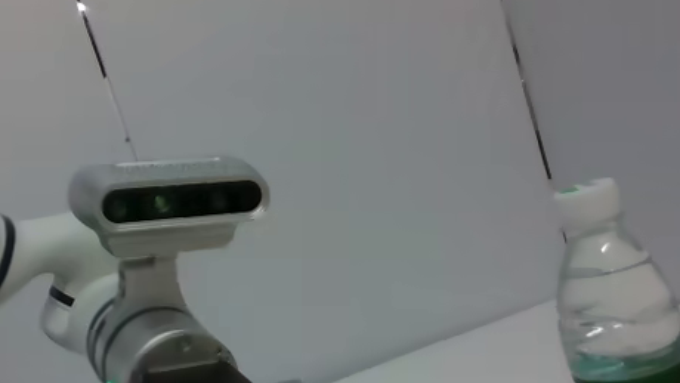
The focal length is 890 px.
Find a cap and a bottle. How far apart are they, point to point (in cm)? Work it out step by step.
Cap: pixel (587, 204), depth ≈ 45.5 cm
Bottle: pixel (624, 337), depth ≈ 45.6 cm
Offset across the image ≈ 7.0 cm
Depth offset = 45.6 − 45.5 = 0.1 cm
Distance = √(offset across the image² + depth offset²) = √(7.0² + 0.1²) = 7.0 cm
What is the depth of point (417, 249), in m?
0.934
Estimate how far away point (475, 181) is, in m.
0.939
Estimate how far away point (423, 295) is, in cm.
94.2
